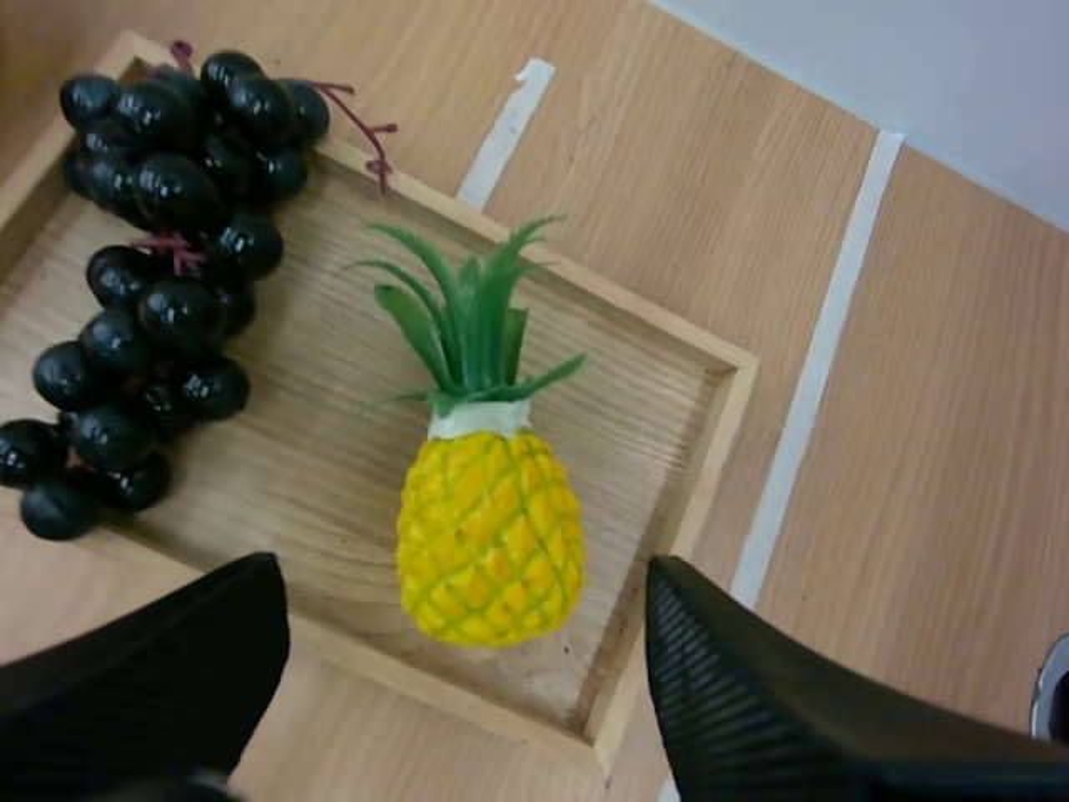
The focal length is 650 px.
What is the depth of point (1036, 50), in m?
0.254
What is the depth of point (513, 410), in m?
0.197
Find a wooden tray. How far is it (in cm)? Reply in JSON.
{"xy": [298, 480], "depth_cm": 22.5}
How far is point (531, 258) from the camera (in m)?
0.241
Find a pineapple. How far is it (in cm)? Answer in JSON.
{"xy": [491, 555], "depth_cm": 17.6}
